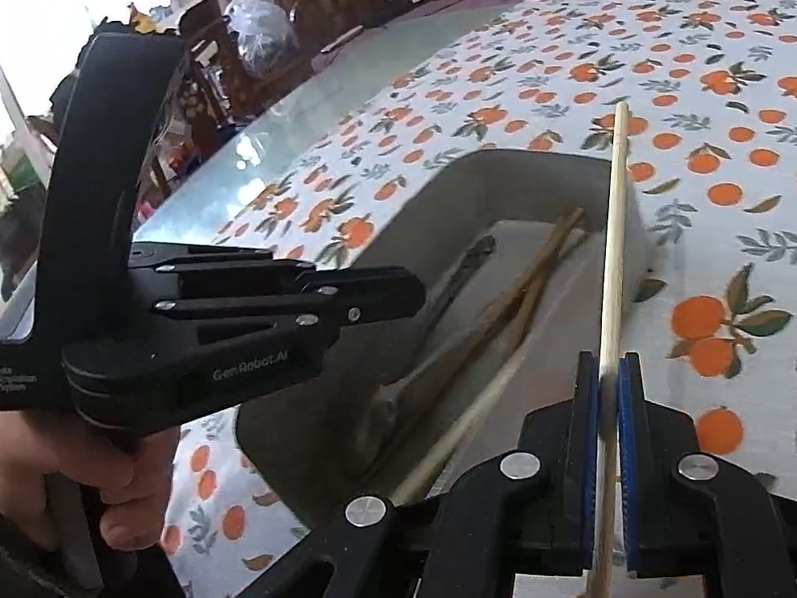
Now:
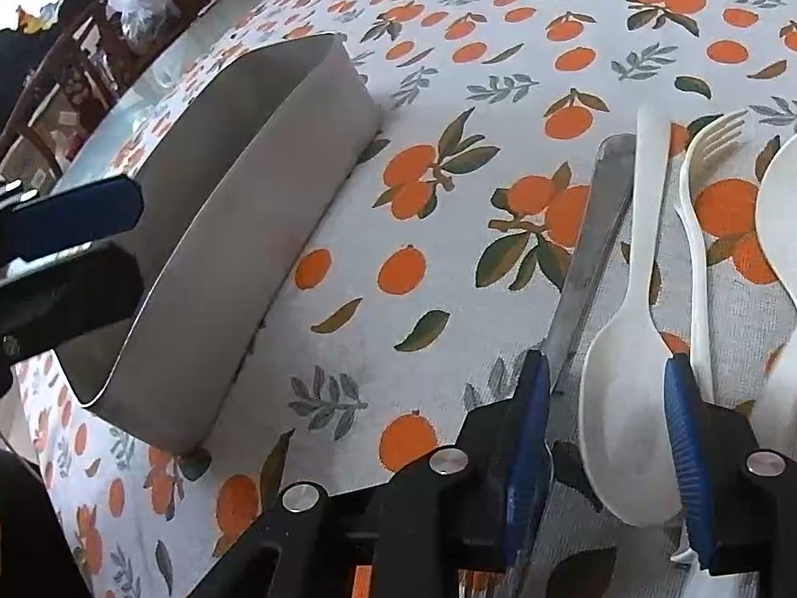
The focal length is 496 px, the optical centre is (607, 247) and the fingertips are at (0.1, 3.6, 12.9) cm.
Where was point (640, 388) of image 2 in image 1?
out of view
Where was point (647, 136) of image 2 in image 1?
out of view
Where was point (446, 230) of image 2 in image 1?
[758, 395]
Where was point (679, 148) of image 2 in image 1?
out of view
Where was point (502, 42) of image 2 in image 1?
[756, 188]
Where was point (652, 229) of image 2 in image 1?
out of view
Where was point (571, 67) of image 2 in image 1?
out of view
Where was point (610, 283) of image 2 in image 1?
out of view
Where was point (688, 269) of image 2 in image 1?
out of view
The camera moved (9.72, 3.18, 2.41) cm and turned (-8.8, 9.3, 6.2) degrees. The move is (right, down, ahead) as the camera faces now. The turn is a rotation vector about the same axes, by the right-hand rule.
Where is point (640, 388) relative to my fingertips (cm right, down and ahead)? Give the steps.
Same point in image 1: out of view, so can't triangulate
Depth ~ 13.5 cm
Right of the camera = (x - centre x) * depth / focal length = (640 - 607) * 13.5 / 496 = 0.9 cm
Down from the camera = (y - centre y) * depth / focal length = (388 - 247) * 13.5 / 496 = 3.8 cm
Offset = (right, down, depth) - fingertips = (0.9, 3.8, 13.5) - (0.1, 3.6, 12.9) = (0.8, 0.2, 0.6) cm
Would the fingertips close on that exact spot? yes
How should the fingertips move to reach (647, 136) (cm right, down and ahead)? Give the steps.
Same point in image 1: out of view, so can't triangulate
Depth ~ 18.5 cm
Right of the camera = (x - centre x) * depth / focal length = (647 - 607) * 18.5 / 496 = 1.5 cm
Down from the camera = (y - centre y) * depth / focal length = (136 - 247) * 18.5 / 496 = -4.1 cm
Offset = (right, down, depth) - fingertips = (1.5, -4.1, 18.5) - (0.1, 3.6, 12.9) = (1.4, -7.7, 5.6) cm
Would the fingertips close on that exact spot? no
